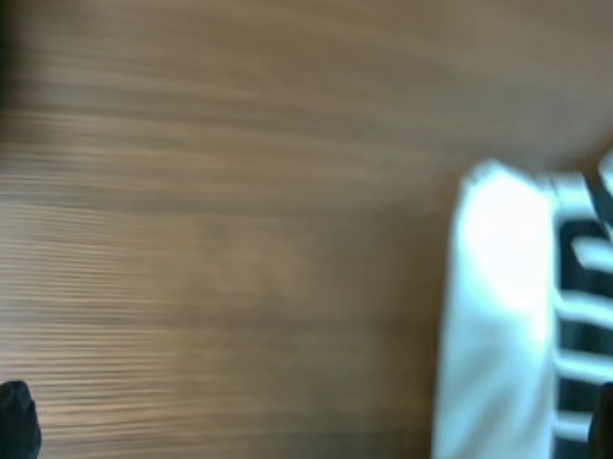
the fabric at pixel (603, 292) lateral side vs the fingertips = right
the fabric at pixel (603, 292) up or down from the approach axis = down
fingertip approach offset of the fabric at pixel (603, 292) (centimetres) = 18
